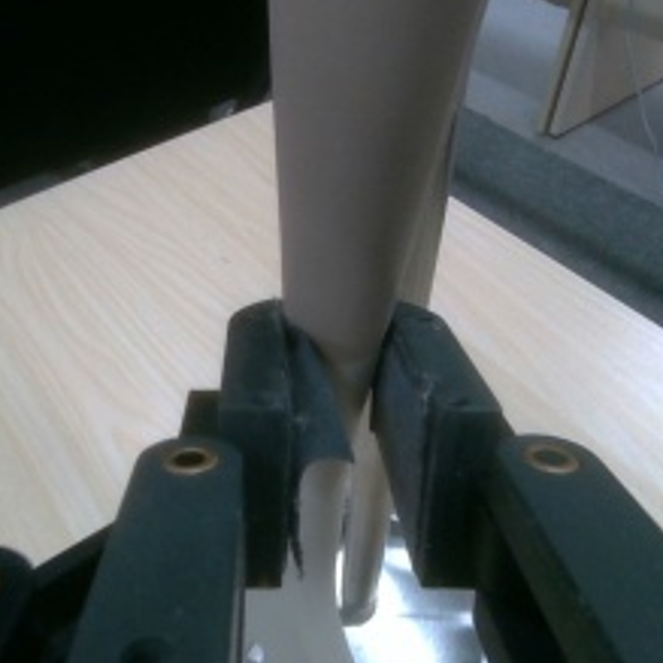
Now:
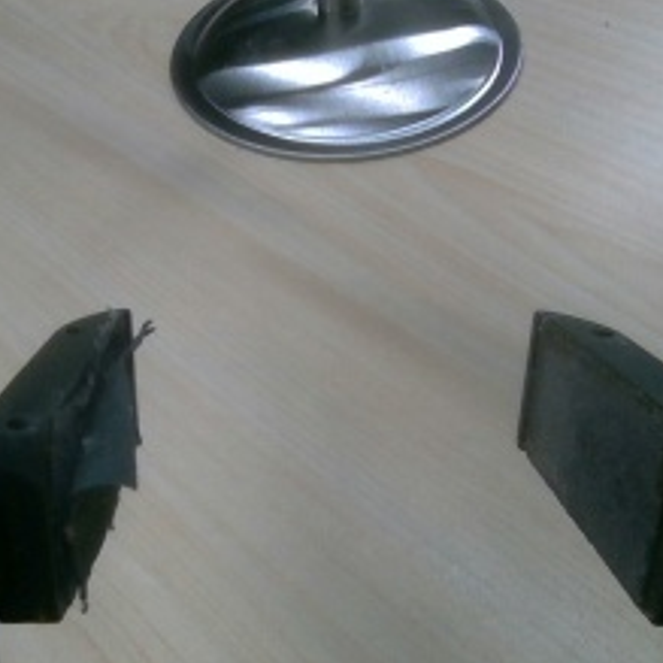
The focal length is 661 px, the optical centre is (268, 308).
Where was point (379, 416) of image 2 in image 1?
out of view
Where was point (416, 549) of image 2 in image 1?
out of view
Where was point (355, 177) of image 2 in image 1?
out of view
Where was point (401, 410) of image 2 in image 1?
out of view
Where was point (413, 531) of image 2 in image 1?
out of view
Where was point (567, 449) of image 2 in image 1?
on the gripper
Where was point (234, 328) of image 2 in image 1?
out of view
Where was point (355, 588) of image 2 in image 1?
out of view
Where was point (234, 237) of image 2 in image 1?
out of view
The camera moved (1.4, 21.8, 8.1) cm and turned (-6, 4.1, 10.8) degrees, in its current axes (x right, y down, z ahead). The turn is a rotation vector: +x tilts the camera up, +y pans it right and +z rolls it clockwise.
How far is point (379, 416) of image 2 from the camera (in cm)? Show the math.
In image 1: out of view, so can't triangulate
Depth by eye ≈ 18.0 cm
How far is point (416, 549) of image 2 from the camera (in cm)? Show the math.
In image 1: out of view, so can't triangulate
Depth by eye ≈ 15.8 cm
